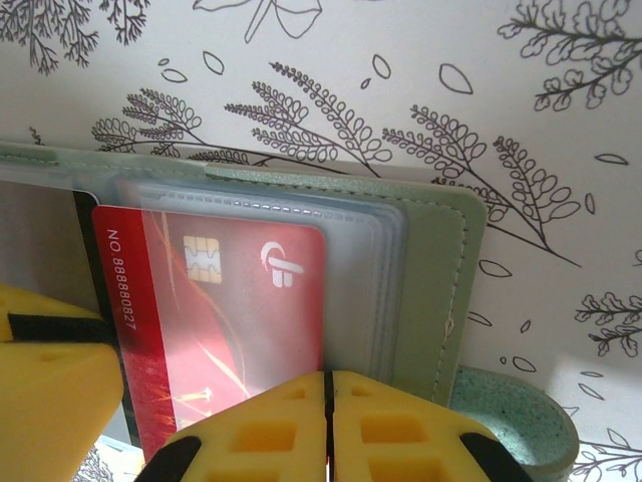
the surface at 352,343 z distance from camera (cm)	8.6
the surface at 153,258 z distance from camera (cm)	9.0
the surface at 457,154 z distance from camera (cm)	7.2
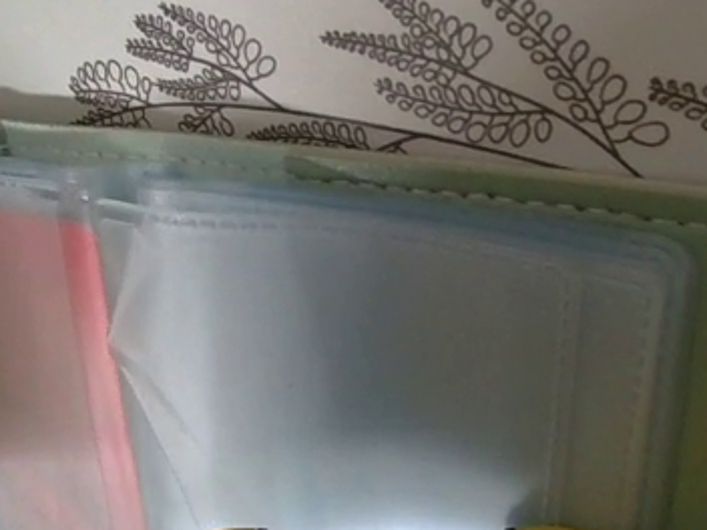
the surface at 260,37 z distance from camera (cm)	8.7
the surface at 348,143 z distance from camera (cm)	8.7
the surface at 543,121 z distance from camera (cm)	7.6
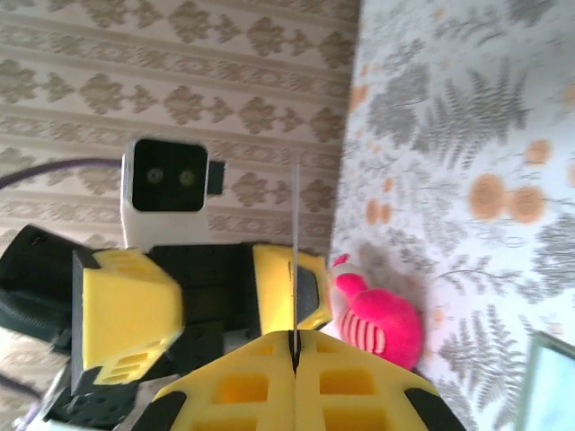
the surface at 407,284 z distance from camera (cm)	41.3
the surface at 458,18 z distance from camera (cm)	35.5
the surface at 43,68 z distance from camera (cm)	57.4
